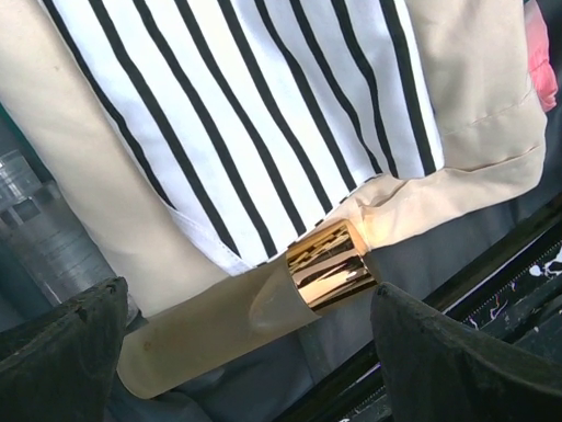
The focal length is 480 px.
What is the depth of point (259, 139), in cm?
22.7
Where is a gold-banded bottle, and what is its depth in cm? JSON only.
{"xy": [237, 323], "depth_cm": 26.6}
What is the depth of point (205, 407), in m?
0.288
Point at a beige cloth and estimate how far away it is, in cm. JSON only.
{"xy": [467, 132], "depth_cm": 22.9}
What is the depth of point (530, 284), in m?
0.396
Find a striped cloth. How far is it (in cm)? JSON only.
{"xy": [270, 110], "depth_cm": 23.3}
